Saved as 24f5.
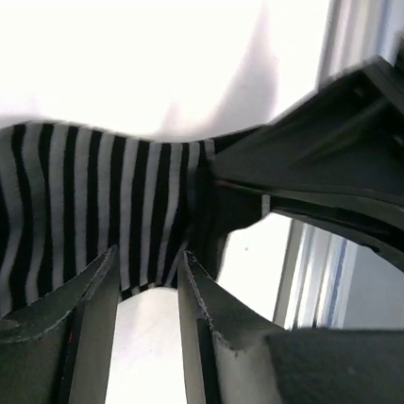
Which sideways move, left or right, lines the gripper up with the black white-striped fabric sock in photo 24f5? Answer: Left
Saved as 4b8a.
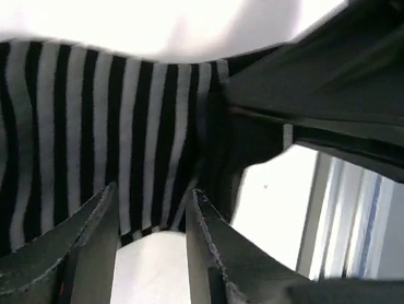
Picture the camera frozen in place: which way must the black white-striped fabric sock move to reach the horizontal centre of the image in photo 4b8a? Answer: Right
